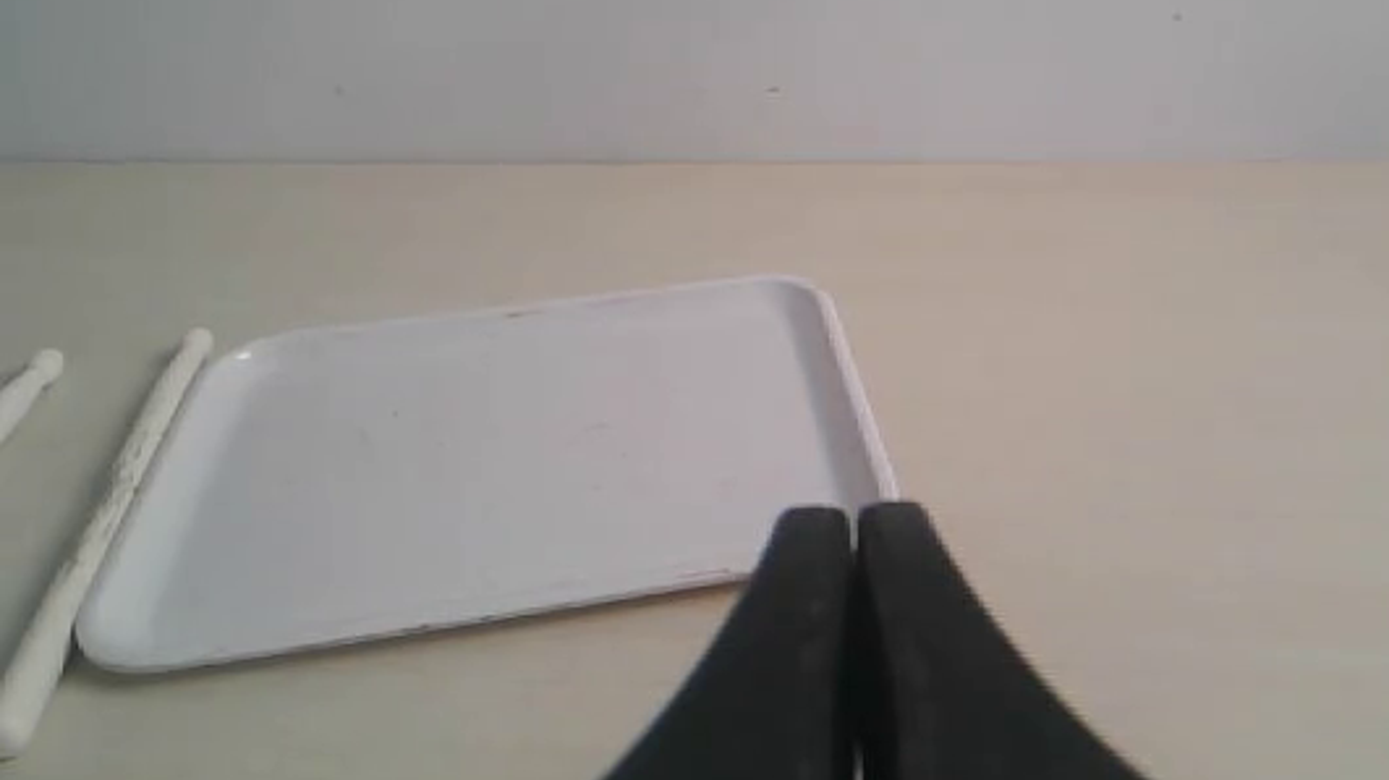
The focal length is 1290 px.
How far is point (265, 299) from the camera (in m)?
0.601
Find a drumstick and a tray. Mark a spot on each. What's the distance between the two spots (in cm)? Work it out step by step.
Drumstick: pixel (43, 370), depth: about 55.2 cm
Tray: pixel (357, 482), depth: about 46.5 cm
Difference across the image: about 16.7 cm
Depth difference = 55.2 - 46.5 = 8.7 cm
Total distance = sqrt(difference across the image^2 + depth difference^2) = sqrt(16.7^2 + 8.7^2) = 18.8 cm
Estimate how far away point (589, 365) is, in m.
0.528
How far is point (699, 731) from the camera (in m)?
0.080
